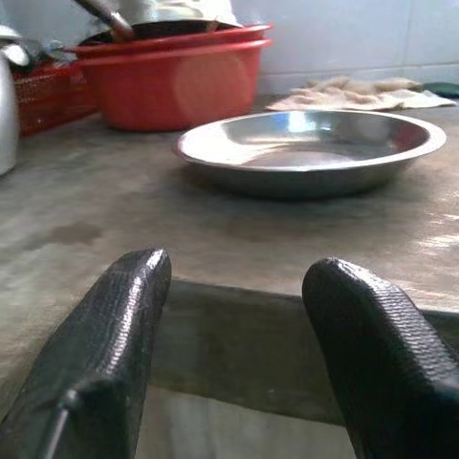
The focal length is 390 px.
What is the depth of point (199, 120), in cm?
48.1
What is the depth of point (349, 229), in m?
0.210
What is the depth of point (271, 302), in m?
0.166
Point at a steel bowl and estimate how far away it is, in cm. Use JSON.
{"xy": [281, 155], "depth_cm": 33.8}
